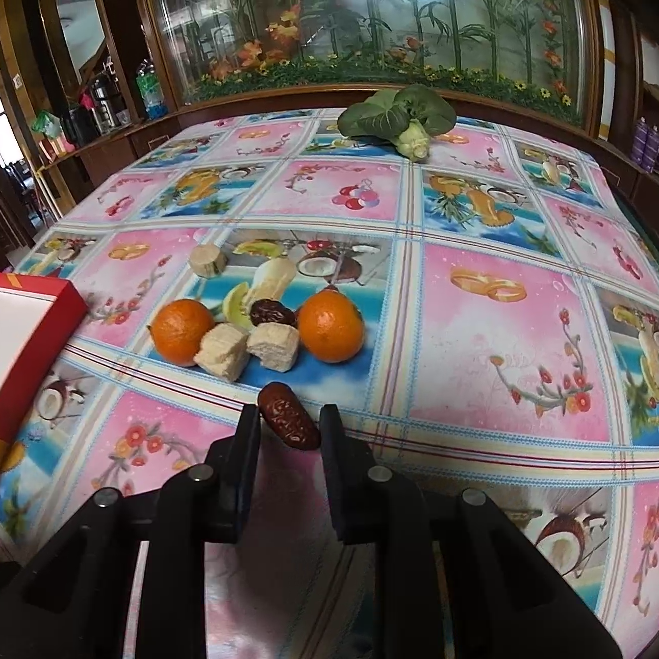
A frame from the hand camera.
The leafy green vegetable sits, compared with the red box at <72, 306>, to the right in the photo.
To reach the pale round chunk, the leafy green vegetable would have to move horizontally in the image, toward the left.
